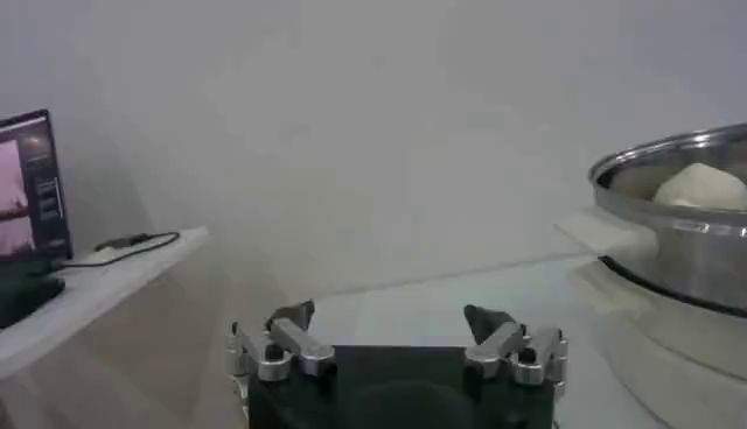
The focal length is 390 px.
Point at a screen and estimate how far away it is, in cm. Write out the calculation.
Pixel: (29, 210)
Endpoints: (24, 114), (36, 260)
Size in pixels = √((36 − 24)² + (260 − 114)²) = 146 px
Real size ≈ 24.9 cm
Depth = focal length × real size / size in pixels = 390 × 24.9 / 146 = 66.5 cm
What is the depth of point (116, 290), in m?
0.45
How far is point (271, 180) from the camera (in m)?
0.72
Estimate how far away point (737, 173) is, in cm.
41.0
